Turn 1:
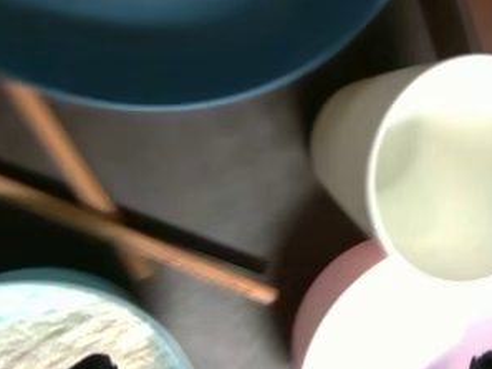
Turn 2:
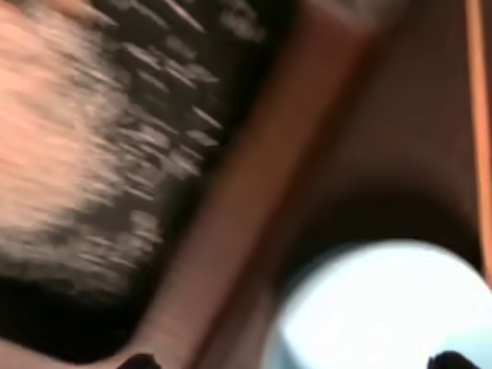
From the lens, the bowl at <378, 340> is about 11.2 inches away.
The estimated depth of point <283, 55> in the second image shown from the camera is 10.3 inches.
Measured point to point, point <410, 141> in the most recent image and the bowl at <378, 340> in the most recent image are 4.3 inches apart.
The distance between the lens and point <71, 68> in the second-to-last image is 7.3 inches.
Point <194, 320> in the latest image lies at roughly 10.7 inches from the camera.
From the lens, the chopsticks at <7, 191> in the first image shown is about 8.5 inches away.
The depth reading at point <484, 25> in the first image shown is 9.8 inches.
